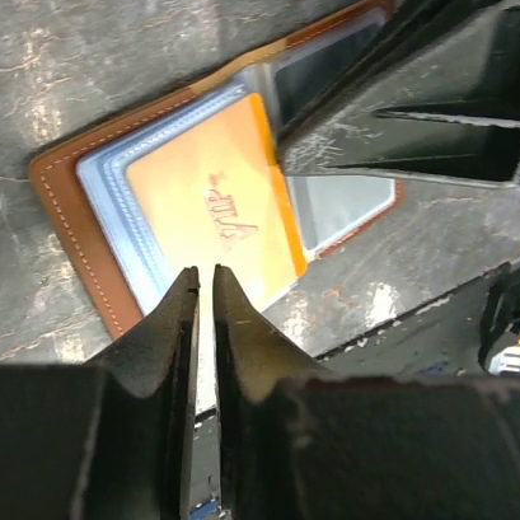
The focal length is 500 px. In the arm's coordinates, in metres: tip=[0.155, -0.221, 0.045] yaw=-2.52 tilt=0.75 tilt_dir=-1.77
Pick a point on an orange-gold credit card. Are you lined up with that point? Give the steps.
Orange-gold credit card: pixel (205, 188)
Where the gripper would land, going straight down: (159, 249)
Offset right in the picture ≈ 0.019 m
Offset up in the picture ≈ 0.018 m
Picture right, in the arm's axes = (cos(yaw), sin(yaw)) = (cos(-2.52), sin(-2.52)) = (-0.813, -0.582)
Picture up, in the arm's axes = (-sin(yaw), cos(yaw)) = (0.582, -0.813)
Move = offset right × picture right + offset up × picture up = 0.019 × (-0.813, -0.582) + 0.018 × (0.582, -0.813) = (-0.005, -0.026) m
New position = tip + move = (0.155, -0.221) + (-0.005, -0.026) = (0.150, -0.247) m
Distance to move = √((-0.005)² + (-0.026)²) = 0.026 m
Lined up (within 0.02 m)? 0.026 ≥ 0.02, so no
